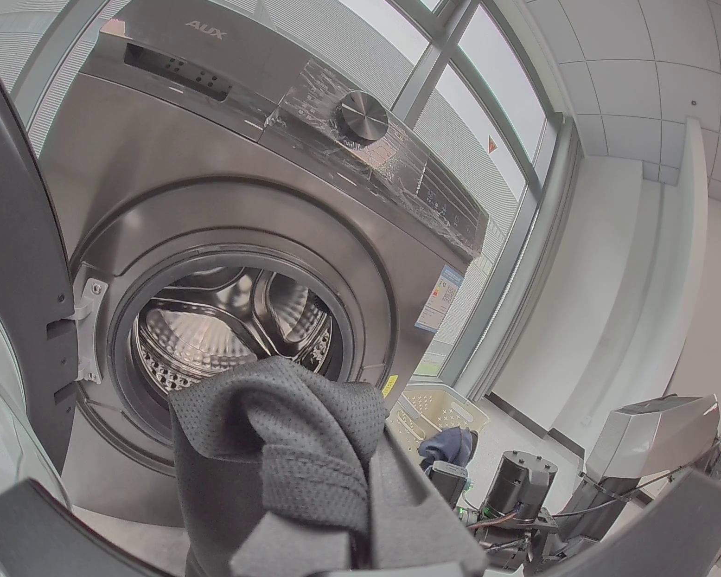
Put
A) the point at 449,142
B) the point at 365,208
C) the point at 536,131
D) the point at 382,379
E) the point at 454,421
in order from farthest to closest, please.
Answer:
the point at 536,131 → the point at 449,142 → the point at 454,421 → the point at 382,379 → the point at 365,208

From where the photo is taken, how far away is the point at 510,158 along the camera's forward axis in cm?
157.7

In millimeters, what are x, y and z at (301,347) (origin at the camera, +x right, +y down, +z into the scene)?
(-166, 166, 652)

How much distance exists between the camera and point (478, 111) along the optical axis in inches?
48.88

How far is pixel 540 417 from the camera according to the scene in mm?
1700

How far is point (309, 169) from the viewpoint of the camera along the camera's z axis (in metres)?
0.229

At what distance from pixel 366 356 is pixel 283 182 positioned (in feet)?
0.898

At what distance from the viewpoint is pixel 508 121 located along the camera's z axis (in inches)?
51.28

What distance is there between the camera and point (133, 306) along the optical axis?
188 millimetres

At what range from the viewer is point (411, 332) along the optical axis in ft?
1.280

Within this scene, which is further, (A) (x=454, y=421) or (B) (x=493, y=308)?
(B) (x=493, y=308)

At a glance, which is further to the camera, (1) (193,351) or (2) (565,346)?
(2) (565,346)

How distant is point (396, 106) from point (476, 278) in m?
1.405

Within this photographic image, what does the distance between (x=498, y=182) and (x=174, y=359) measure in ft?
6.921

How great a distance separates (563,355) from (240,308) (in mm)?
2480

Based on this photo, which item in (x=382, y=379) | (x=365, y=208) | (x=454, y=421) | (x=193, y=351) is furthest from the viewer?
(x=454, y=421)

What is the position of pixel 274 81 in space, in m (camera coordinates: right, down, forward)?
(-0.081, -0.198, 0.177)

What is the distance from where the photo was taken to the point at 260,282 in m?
0.524

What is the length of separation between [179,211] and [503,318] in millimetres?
2173

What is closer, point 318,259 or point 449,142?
point 318,259

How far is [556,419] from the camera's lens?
163.4 centimetres

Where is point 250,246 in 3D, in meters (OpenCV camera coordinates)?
(-0.114, -0.044, 0.234)

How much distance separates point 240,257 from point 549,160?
8.625 ft
